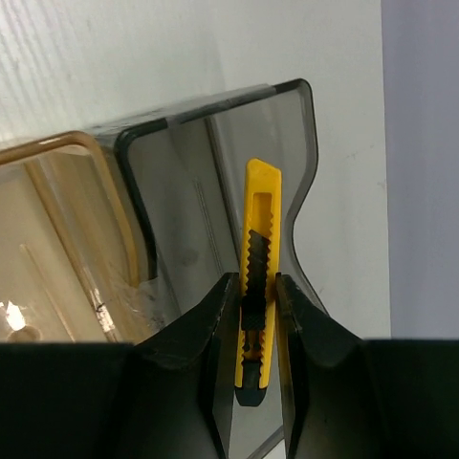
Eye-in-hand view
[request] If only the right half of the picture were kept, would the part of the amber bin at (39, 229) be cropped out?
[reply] Yes.
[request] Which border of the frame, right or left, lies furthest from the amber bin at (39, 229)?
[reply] Right.
